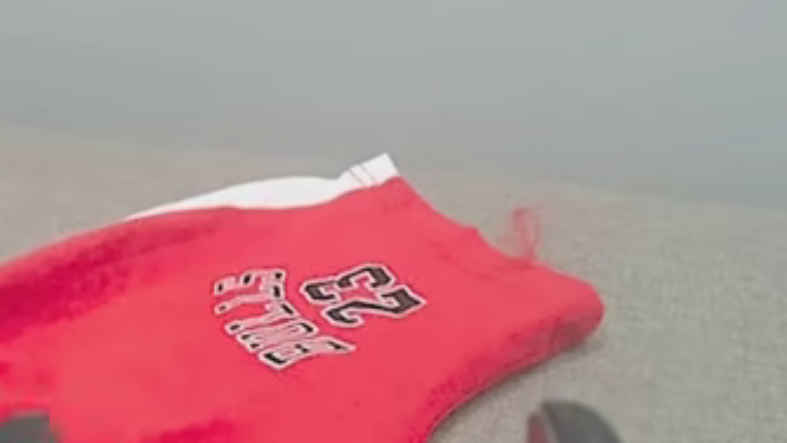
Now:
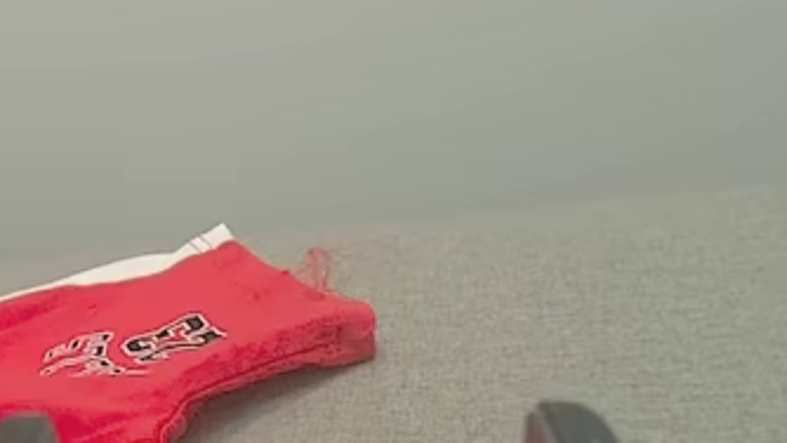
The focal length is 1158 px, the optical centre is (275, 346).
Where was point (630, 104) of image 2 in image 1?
out of view
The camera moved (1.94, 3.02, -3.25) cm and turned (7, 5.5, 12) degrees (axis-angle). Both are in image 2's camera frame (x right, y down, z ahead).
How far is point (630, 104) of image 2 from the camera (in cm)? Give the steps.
Same point in image 1: out of view, so can't triangulate
Depth by eye ≈ 72.6 cm
